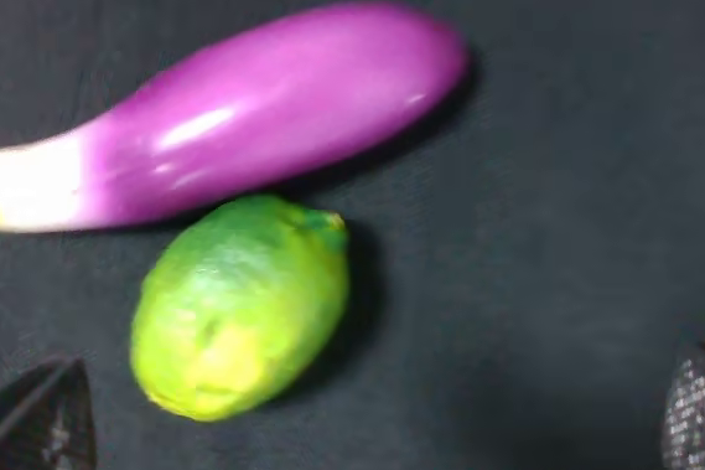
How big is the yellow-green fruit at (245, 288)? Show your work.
Actual size ~ 7.8 cm
Opposite edges: (207, 420), (272, 196)
Size in the image = sqrt((272 - 207)**2 + (420 - 196)**2) = 233 px
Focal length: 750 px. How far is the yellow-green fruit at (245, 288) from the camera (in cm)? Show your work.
Distance from the camera = focal length * actual size / size in the image = 750 * 7.8 / 233 = 25.1 cm
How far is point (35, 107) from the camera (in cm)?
28.1
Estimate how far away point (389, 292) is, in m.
0.295
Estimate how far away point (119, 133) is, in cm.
25.2
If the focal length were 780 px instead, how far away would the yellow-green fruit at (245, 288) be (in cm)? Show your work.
Distance from the camera = focal length * actual size / size in the image = 780 * 7.8 / 233 = 26.1 cm
